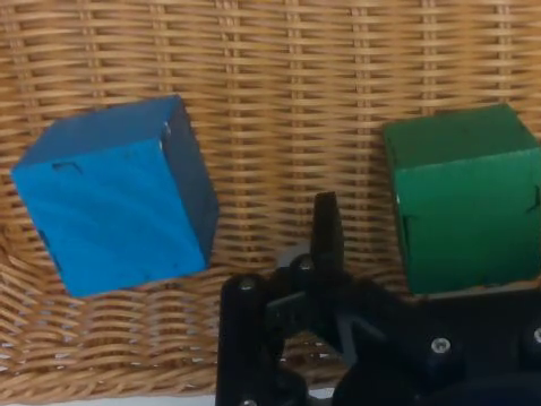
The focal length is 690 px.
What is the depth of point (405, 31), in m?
0.26
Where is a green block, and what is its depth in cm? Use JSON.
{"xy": [464, 192], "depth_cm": 23.7}
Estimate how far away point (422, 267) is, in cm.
25.1
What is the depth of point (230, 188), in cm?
28.3
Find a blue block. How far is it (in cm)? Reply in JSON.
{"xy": [112, 192], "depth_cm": 22.3}
